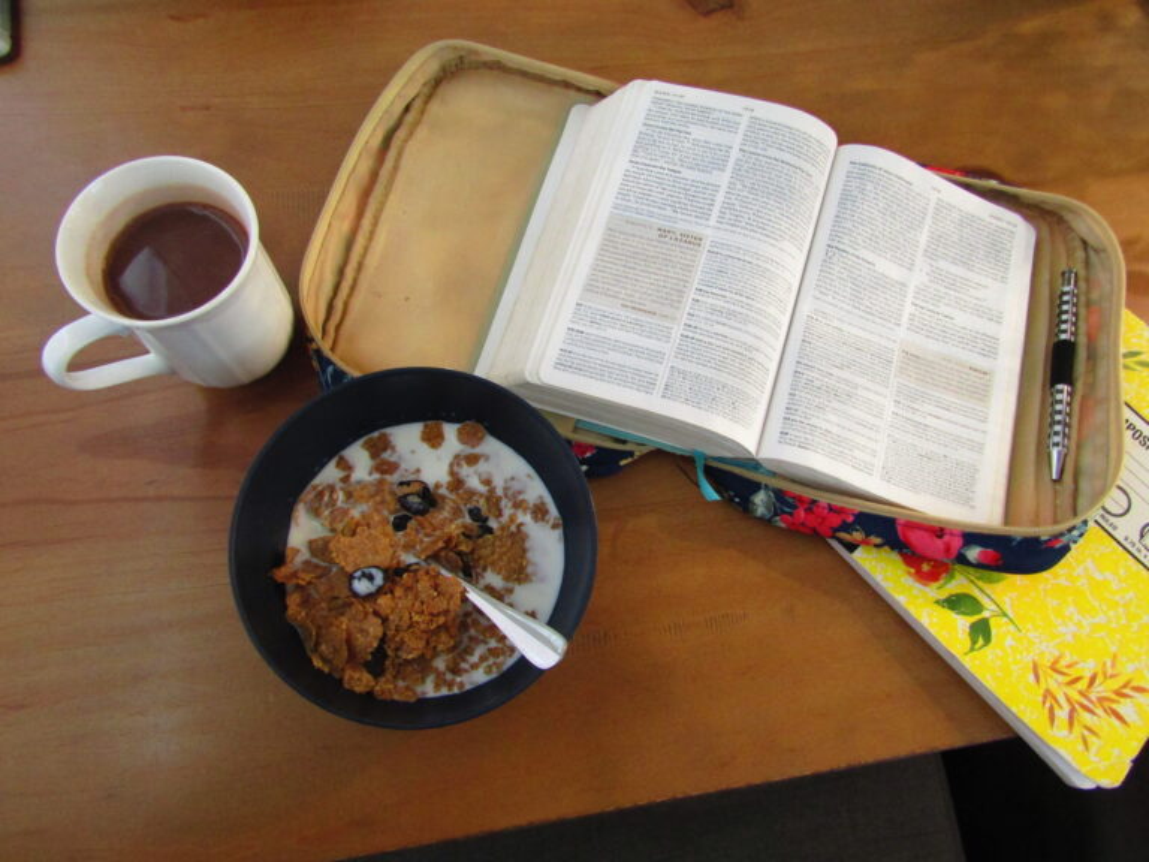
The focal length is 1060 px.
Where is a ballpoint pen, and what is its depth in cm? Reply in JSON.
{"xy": [1062, 373], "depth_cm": 58.0}
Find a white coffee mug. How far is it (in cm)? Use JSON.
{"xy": [187, 335], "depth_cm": 50.3}
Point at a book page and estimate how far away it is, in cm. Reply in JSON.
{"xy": [907, 341], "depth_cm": 57.6}
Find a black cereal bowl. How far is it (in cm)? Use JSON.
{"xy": [322, 446], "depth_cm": 52.8}
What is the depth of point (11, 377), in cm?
57.6
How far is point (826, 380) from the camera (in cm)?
55.8
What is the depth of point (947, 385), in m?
0.576
